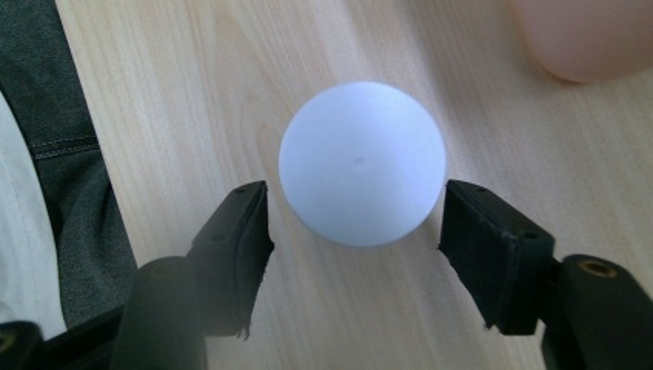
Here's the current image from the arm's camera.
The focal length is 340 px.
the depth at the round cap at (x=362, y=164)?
8.1 centimeters

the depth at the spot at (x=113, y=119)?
14.6 centimeters

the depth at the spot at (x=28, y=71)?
22.4 centimeters

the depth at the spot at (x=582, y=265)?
6.4 centimeters

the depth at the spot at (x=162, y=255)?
14.4 centimeters

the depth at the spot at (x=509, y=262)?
6.7 centimeters

